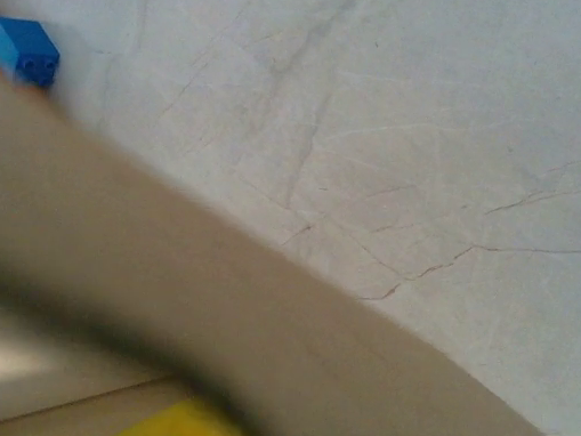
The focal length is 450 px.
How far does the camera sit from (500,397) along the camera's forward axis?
0.20 m

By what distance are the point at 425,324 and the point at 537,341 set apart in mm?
46

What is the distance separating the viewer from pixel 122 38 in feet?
0.96

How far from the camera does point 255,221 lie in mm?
263

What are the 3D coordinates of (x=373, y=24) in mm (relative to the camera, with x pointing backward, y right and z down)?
(-200, 36, -84)

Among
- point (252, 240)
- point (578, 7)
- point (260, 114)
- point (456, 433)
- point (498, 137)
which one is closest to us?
point (578, 7)

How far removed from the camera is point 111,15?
0.29m

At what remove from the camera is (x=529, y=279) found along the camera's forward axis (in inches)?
7.35

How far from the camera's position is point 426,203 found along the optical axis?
8.03 inches

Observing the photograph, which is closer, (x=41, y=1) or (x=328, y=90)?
(x=328, y=90)

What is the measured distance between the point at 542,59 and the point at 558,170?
4.1 centimetres

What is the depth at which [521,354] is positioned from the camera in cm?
19.5

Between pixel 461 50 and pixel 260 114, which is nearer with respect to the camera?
pixel 461 50

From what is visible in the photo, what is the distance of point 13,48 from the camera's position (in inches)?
12.50

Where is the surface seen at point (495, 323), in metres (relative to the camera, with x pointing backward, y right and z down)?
(-0.198, 0.089, 0.046)

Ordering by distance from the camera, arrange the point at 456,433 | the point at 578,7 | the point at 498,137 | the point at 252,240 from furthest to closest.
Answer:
the point at 252,240
the point at 456,433
the point at 498,137
the point at 578,7

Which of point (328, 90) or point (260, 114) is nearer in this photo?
point (328, 90)

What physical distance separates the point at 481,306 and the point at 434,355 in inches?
1.36

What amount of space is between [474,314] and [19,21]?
0.37 metres

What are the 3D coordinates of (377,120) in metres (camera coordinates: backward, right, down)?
(-0.208, 0.039, -0.044)

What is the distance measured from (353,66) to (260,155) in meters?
0.07

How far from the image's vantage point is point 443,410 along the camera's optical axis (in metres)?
0.21

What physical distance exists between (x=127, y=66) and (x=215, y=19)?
0.09 m
